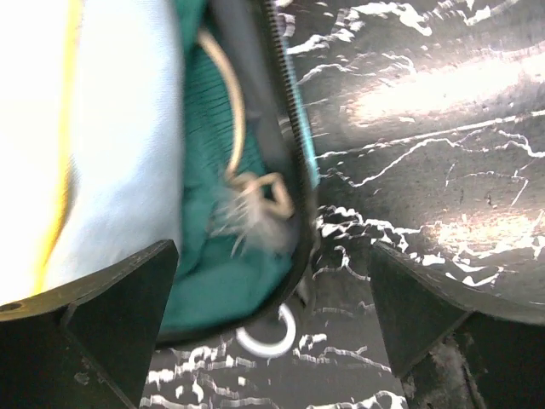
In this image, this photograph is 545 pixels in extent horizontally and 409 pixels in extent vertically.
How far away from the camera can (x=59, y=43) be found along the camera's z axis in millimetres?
141

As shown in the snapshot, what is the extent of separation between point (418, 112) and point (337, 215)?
88 millimetres

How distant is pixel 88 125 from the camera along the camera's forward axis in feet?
0.478

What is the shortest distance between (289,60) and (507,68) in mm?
137

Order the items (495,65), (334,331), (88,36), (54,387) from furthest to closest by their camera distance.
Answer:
(334,331), (495,65), (88,36), (54,387)

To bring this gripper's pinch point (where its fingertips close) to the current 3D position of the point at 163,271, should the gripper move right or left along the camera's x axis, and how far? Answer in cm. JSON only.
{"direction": "left", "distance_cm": 4.3}

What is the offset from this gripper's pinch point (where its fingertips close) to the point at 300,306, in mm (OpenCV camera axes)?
(23, 60, 117)

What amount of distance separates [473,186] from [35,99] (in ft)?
0.822

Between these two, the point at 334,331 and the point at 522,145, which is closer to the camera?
the point at 522,145

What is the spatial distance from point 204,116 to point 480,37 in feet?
0.581

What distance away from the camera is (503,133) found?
209 millimetres

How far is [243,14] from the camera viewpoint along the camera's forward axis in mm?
141

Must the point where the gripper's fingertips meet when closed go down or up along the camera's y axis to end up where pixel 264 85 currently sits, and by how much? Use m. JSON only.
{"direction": "up", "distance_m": 0.073}

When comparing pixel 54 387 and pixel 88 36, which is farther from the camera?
pixel 88 36

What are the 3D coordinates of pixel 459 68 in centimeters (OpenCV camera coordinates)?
(11.8, -8.8, 20.8)

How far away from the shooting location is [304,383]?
0.279m

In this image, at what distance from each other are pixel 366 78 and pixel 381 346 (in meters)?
0.198

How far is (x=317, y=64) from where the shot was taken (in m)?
0.229

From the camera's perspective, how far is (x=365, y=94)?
225mm

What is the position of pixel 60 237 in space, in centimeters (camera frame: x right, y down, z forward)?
(-9.3, 1.3, 14.4)

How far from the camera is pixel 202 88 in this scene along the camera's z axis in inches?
8.00

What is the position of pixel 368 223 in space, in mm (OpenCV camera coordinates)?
(69, 12, 241)

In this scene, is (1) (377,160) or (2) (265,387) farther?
(2) (265,387)

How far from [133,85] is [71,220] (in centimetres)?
6.7

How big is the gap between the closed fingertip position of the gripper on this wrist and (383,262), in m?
0.049

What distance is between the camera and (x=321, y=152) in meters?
0.239

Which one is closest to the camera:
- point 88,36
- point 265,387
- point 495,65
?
point 88,36
